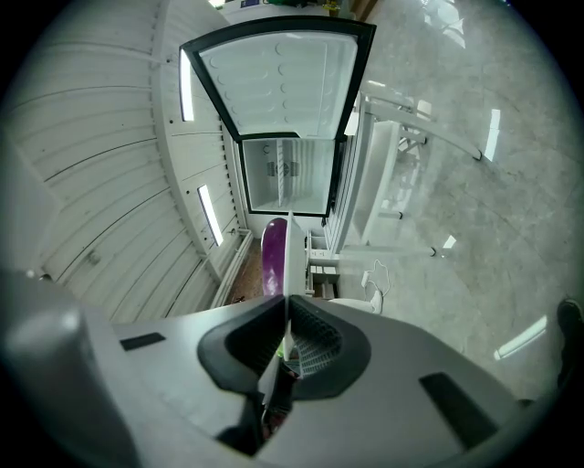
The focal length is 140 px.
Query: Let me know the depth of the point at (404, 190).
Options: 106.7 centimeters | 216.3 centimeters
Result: 106.7 centimeters
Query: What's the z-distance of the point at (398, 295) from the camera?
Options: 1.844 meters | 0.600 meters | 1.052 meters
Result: 1.052 meters
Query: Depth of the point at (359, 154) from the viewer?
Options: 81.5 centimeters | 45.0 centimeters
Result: 45.0 centimeters
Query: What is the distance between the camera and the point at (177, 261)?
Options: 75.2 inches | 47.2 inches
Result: 75.2 inches
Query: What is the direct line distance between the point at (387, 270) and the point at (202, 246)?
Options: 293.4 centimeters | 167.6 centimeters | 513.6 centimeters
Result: 293.4 centimeters
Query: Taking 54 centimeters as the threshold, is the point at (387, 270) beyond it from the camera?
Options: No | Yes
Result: Yes
